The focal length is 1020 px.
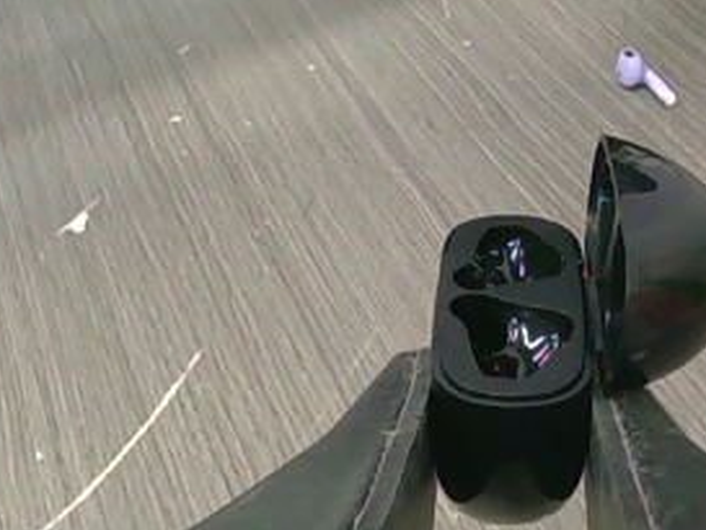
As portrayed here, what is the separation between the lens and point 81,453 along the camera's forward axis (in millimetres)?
345

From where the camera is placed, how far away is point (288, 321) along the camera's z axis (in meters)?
0.37

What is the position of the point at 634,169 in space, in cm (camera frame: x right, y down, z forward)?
(3.6, -1.2, 12.6)

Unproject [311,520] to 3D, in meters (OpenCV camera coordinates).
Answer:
(-0.003, 0.022, 0.088)

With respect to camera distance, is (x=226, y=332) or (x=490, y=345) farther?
(x=226, y=332)

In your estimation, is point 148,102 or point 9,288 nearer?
point 9,288

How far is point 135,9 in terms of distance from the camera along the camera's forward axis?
0.55m

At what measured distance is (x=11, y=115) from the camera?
49.4 cm

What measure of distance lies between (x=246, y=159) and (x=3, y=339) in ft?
0.39

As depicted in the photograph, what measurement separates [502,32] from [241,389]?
22.3cm

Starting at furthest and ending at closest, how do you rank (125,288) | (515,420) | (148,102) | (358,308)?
(148,102), (125,288), (358,308), (515,420)

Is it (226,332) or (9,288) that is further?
(9,288)

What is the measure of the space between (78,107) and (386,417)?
1.315ft

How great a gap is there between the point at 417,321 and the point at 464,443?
0.23m

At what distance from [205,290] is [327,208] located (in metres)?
0.06

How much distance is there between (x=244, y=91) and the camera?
0.47 metres

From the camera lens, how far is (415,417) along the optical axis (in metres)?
0.12

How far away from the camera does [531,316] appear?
12.9cm

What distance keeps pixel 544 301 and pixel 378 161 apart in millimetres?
298

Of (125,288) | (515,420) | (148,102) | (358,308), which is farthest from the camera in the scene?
(148,102)

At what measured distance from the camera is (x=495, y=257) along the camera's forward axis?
0.463 ft

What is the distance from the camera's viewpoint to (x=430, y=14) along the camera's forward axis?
1.626 ft

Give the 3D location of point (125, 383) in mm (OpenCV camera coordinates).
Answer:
(-76, 40, 363)
